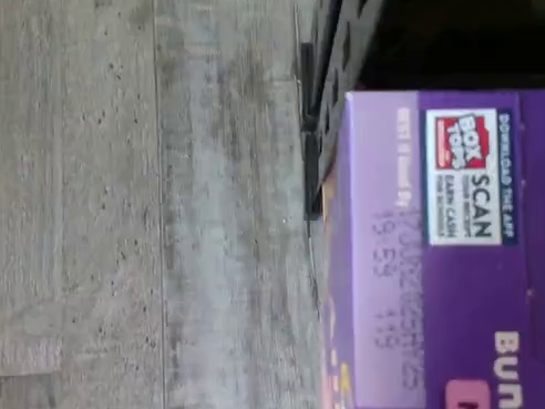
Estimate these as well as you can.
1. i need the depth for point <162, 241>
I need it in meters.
0.394 meters from the camera.
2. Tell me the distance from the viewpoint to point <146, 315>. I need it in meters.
Roughly 0.386 meters from the viewpoint.
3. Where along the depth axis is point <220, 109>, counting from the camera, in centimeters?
Depth: 41.0 centimeters.
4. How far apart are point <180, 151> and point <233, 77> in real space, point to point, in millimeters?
57 millimeters
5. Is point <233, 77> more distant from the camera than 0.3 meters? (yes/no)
Yes.
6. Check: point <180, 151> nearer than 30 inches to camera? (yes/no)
Yes.
